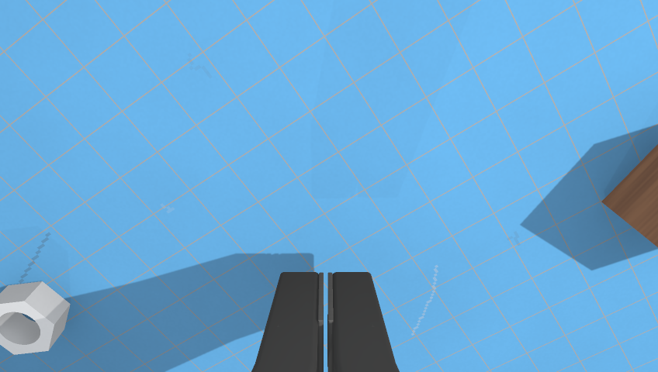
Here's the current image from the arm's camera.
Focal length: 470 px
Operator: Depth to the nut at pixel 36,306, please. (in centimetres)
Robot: 11.7
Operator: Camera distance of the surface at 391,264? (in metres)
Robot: 0.123
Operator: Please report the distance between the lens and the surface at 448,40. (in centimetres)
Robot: 10.0
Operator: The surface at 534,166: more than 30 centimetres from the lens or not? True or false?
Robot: false
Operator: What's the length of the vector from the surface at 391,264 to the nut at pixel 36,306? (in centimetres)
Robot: 9.0
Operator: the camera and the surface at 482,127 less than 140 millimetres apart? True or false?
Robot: true
